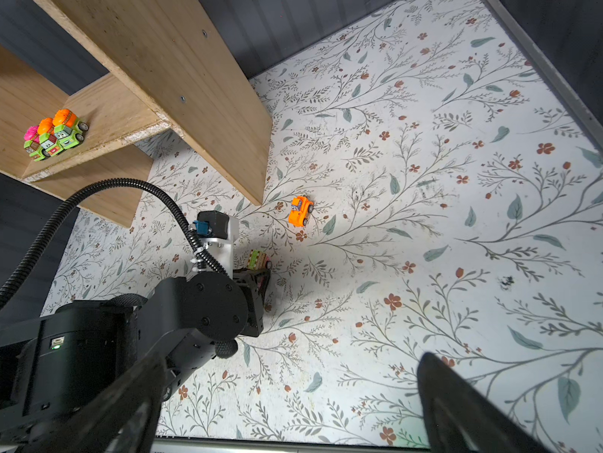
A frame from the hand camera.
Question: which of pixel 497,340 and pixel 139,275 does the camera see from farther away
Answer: Looking at pixel 497,340 and pixel 139,275, the one further back is pixel 139,275.

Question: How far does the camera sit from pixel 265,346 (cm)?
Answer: The distance between the lens and pixel 265,346 is 37 cm.

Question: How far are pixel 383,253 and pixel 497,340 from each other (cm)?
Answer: As the crow flies, pixel 383,253 to pixel 497,340 is 14 cm.

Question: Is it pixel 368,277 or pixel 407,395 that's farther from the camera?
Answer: In terms of distance to the camera, between pixel 368,277 and pixel 407,395 the larger belongs to pixel 368,277.

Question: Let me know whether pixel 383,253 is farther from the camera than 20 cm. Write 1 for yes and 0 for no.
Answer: 1

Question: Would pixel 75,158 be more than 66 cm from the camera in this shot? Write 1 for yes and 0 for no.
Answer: 0

